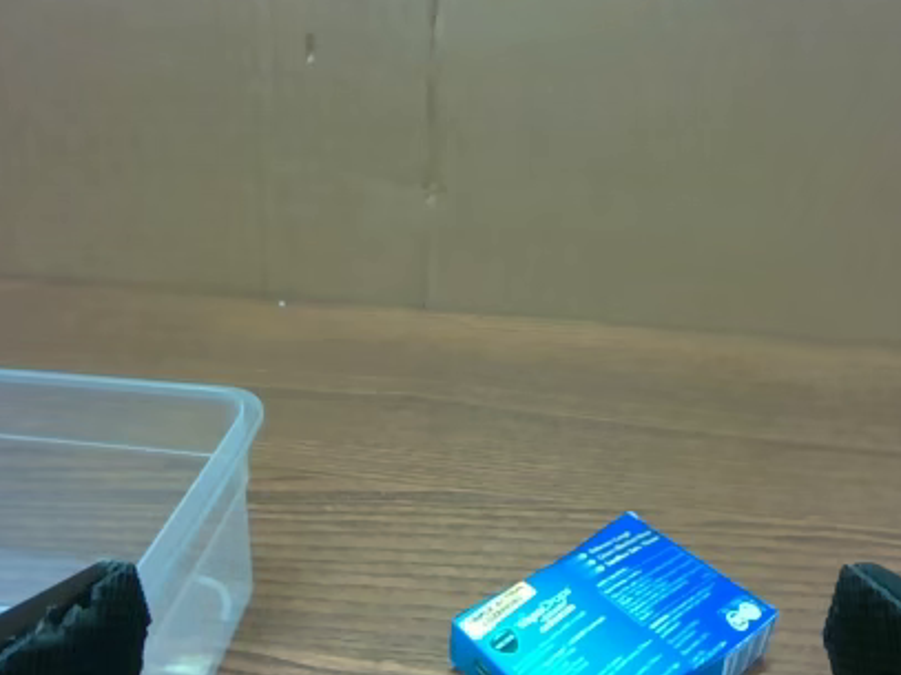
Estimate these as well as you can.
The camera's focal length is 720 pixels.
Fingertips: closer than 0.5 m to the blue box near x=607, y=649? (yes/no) Yes
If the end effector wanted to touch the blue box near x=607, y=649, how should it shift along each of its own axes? 0.050 m to the right / 0.152 m down / 0.130 m forward
